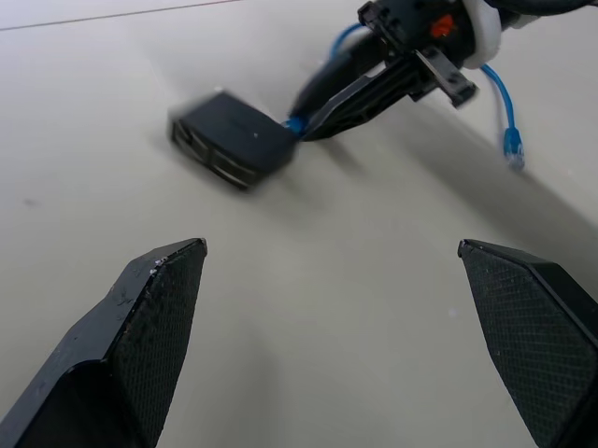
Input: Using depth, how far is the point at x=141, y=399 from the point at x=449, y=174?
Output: 8.5 inches
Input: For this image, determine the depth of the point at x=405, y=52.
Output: 7.6 inches
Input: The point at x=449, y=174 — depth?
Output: 9.1 inches
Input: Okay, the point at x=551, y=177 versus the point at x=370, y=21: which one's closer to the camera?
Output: The point at x=370, y=21
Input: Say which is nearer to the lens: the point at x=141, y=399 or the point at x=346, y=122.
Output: The point at x=141, y=399
